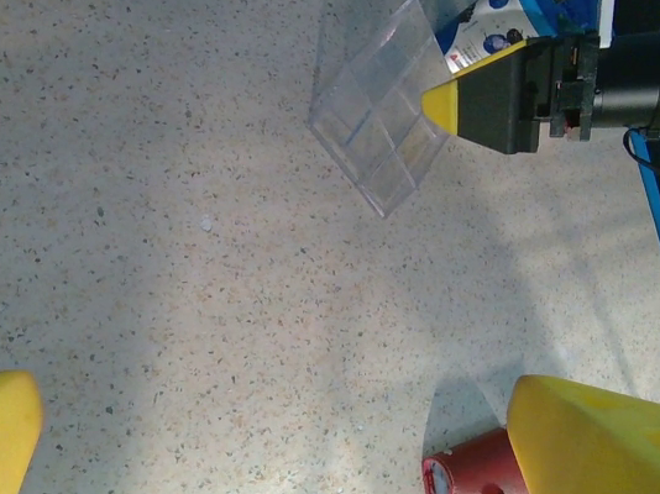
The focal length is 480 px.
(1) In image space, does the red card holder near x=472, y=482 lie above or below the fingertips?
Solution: below
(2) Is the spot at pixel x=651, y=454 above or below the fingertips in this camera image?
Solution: below
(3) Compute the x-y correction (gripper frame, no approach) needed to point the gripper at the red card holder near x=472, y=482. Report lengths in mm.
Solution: 143 mm to the right, then 245 mm down
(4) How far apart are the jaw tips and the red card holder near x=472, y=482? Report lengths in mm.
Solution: about 322 mm
